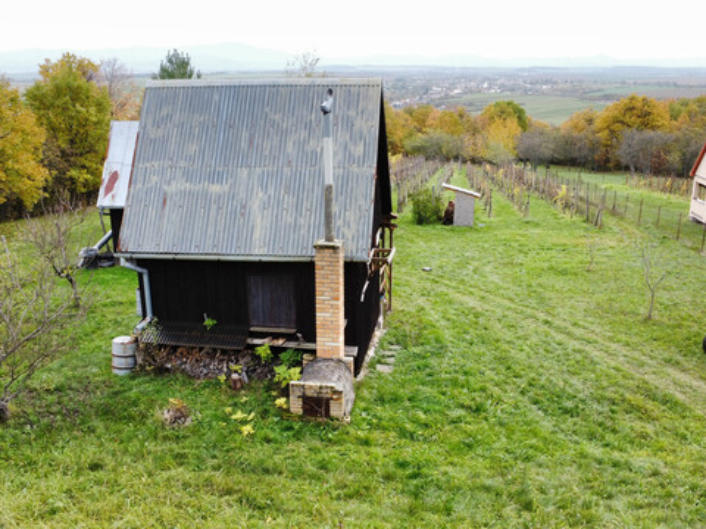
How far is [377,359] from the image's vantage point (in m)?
12.1

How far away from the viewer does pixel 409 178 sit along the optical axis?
134 ft

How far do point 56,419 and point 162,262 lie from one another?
324cm

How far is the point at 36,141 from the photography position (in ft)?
82.4

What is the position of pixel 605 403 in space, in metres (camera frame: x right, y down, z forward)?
(4.76, 2.62, 10.69)

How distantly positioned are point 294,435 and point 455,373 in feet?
13.1

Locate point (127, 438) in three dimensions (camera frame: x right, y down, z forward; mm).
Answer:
(-3423, 2645, 8762)

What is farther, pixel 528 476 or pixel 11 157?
pixel 11 157

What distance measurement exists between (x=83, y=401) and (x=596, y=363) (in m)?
10.3

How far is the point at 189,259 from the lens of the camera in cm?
1056

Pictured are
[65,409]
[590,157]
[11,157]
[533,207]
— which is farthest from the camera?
[590,157]

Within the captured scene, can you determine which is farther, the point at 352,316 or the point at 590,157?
the point at 590,157

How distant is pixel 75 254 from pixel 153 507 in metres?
14.1

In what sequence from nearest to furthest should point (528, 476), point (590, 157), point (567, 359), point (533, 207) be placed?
point (528, 476), point (567, 359), point (533, 207), point (590, 157)

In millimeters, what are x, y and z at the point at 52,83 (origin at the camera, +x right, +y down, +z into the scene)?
(-16029, -9688, 30884)

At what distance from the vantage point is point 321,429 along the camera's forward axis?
29.7 ft

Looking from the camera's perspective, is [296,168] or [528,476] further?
[296,168]

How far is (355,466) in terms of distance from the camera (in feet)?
26.7

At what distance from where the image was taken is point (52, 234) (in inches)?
613

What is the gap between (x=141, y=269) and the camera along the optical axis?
10901mm

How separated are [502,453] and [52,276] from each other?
27.5 feet

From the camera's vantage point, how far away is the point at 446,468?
26.9 feet

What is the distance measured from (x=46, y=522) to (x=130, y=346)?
14.7ft
